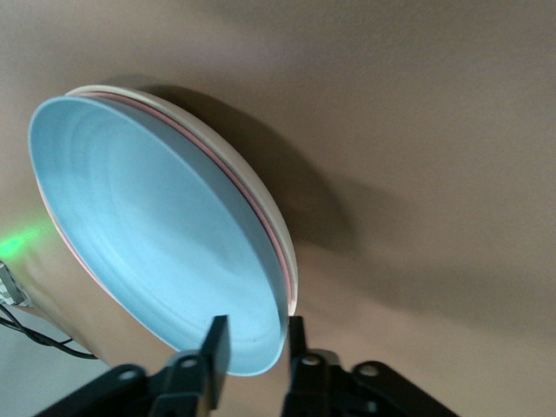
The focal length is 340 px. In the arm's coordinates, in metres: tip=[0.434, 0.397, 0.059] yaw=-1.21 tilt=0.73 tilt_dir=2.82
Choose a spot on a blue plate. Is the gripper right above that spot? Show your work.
Blue plate: pixel (161, 228)
Going straight down, the gripper lands at: (311, 253)
Error right in the picture ≈ -0.101 m
Error up in the picture ≈ -0.002 m
Picture right, in the arm's axes = (cos(yaw), sin(yaw)) = (cos(-1.21), sin(-1.21)) = (0.353, -0.936)
Picture up, in the arm's axes = (-sin(yaw), cos(yaw)) = (0.936, 0.353)
Move = error right * picture right + error up * picture up = -0.101 * (0.353, -0.936) + (-0.002) * (0.936, 0.353) = (-0.038, 0.094) m
Goal = tip + move = (0.434, 0.397) + (-0.038, 0.094) = (0.396, 0.491) m
Length of the move = sqrt((-0.038)^2 + 0.094^2) = 0.101 m
Lined up (within 0.02 m)? 0.101 >= 0.02, so no
